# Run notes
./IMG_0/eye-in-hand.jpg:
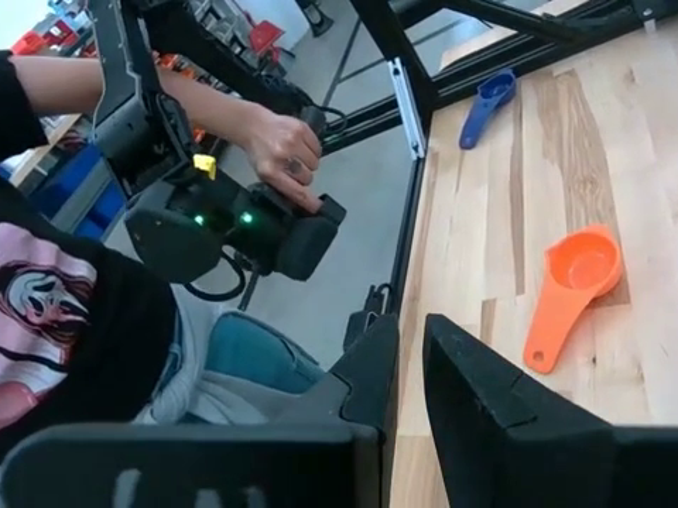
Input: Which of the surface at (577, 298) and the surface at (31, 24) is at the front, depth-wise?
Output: The surface at (577, 298).
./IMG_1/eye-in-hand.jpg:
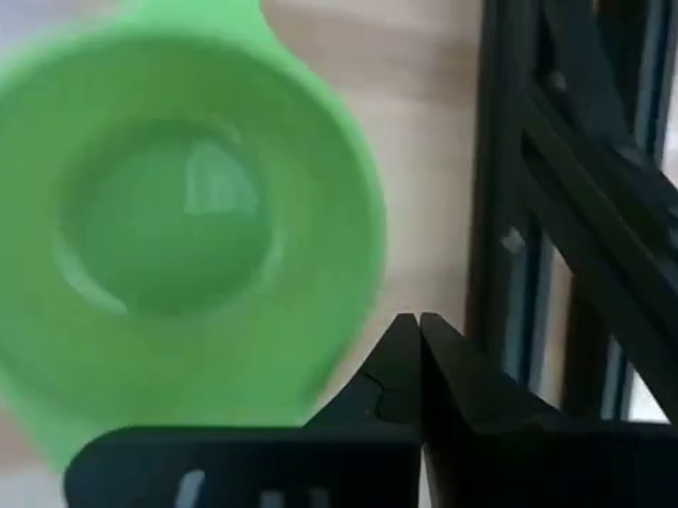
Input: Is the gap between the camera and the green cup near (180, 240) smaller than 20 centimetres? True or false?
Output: True.
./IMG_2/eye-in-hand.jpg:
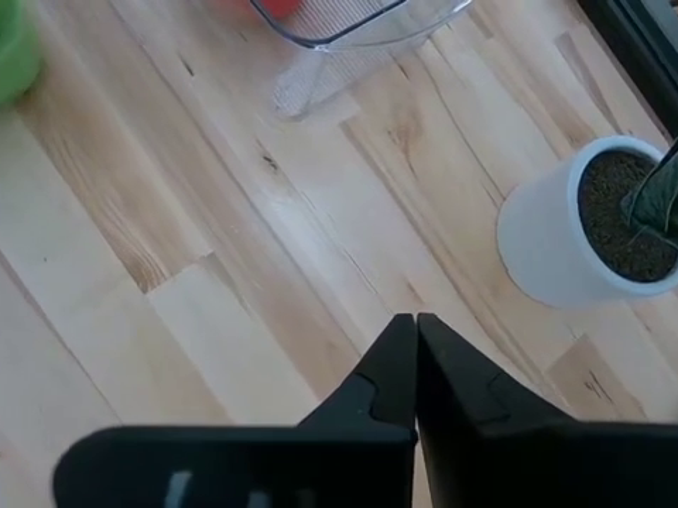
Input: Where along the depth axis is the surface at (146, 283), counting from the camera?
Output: Around 25.9 centimetres.
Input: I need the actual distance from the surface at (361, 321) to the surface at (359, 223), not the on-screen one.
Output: Around 6.2 centimetres.
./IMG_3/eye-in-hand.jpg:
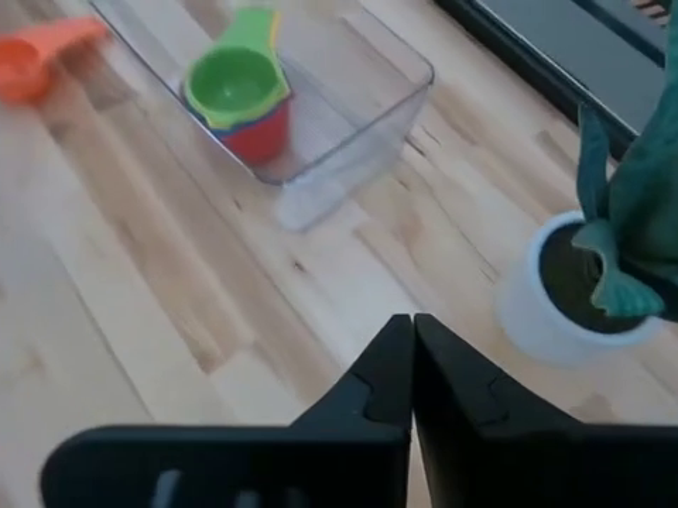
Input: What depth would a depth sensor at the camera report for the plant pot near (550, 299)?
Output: Around 28.6 centimetres.
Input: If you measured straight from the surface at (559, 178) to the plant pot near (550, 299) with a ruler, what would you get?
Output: Around 17.6 centimetres.
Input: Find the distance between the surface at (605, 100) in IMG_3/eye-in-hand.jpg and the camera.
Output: Around 43.3 centimetres.
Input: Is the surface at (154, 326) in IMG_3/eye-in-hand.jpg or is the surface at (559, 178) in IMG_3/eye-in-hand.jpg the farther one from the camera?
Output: The surface at (559, 178) in IMG_3/eye-in-hand.jpg.
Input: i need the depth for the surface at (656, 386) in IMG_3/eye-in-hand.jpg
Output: Around 33.4 centimetres.
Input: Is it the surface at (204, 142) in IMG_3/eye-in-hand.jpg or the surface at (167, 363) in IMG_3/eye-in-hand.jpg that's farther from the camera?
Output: The surface at (204, 142) in IMG_3/eye-in-hand.jpg.
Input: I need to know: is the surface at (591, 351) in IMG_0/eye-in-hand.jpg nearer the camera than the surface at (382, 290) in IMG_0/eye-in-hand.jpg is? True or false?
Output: True.
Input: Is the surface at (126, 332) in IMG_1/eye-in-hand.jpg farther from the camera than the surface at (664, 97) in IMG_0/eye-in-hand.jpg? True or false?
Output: False.
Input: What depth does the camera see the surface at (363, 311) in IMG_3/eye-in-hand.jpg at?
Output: Around 35.9 centimetres.
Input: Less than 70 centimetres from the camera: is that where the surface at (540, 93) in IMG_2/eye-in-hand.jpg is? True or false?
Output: True.
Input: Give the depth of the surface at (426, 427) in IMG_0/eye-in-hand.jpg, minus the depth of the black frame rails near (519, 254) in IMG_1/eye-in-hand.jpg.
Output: 25.1 centimetres.
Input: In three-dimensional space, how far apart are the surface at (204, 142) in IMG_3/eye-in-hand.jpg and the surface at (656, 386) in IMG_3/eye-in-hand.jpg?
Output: Around 43.0 centimetres.
